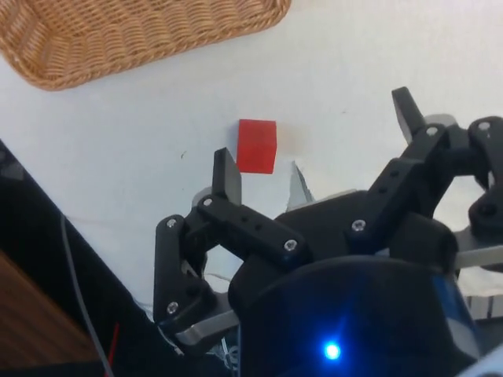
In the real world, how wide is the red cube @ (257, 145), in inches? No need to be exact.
2 inches wide.
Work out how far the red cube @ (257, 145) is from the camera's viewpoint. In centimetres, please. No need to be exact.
About 59 centimetres.
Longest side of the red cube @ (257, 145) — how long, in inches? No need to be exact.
I'd put the red cube @ (257, 145) at 3 inches.
